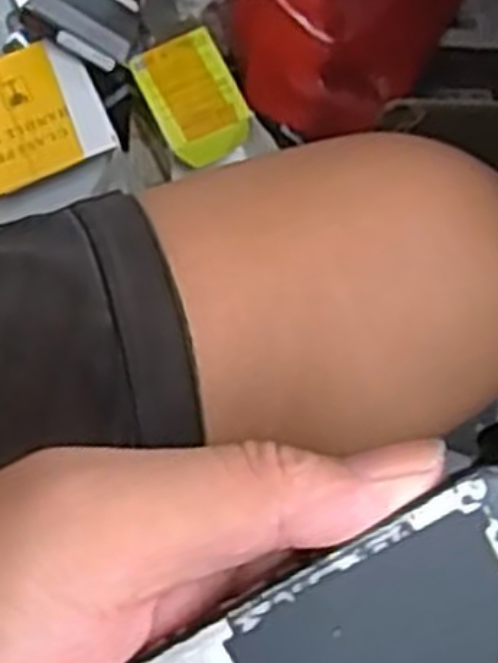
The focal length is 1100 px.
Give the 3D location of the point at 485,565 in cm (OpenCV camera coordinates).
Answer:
(4.5, 4.5, 21.1)

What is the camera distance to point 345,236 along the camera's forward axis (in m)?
0.39

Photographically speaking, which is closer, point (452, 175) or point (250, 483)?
point (250, 483)

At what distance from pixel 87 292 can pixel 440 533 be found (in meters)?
0.20

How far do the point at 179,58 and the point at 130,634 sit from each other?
81.1 cm

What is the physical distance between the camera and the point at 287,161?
42.2cm

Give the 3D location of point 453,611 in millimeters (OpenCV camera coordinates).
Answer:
(39, 54, 212)

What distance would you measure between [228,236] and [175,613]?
0.683ft

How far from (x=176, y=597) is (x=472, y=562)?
0.06m

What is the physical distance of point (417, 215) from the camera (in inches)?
15.56

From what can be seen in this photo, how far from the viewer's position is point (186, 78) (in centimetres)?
95.5

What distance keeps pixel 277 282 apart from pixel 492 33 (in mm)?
676

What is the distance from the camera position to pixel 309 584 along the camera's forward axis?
206mm

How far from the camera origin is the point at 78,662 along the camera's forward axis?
0.19 metres

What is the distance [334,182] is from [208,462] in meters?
0.22

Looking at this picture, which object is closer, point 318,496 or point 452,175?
point 318,496

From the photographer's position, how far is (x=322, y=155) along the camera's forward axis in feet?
1.38

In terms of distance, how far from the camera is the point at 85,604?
0.19 meters

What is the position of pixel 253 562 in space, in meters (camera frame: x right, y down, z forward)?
(0.001, 0.045, 0.210)

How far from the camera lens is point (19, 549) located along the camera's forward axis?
0.18 metres
